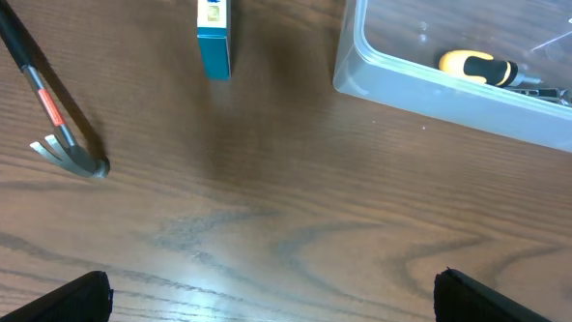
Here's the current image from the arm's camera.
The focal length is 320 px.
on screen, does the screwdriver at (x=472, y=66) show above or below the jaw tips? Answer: above
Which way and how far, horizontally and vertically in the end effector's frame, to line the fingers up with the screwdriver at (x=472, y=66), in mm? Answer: right by 180mm; up by 35mm
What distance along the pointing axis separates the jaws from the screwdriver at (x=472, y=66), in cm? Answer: 23.6cm
